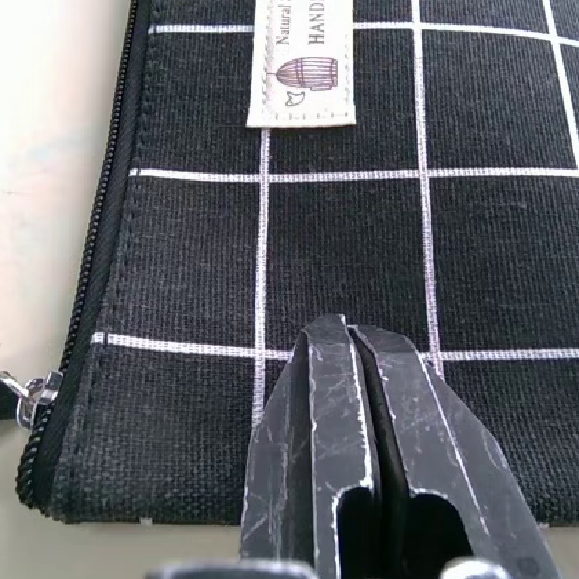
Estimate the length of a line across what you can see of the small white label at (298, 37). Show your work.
Physical span ~ 2.5 cm
Edge pixels: (254, 37), (353, 37)
Span in pixels = 353 - 254 = 99 px
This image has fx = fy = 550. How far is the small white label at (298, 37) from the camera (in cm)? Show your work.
Distance from the camera = focal length * physical span / span in pixels = 550 * 2.5 / 99 = 13.9 cm
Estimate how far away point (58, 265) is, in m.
0.132
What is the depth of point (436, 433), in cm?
6.5
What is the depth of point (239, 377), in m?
0.105
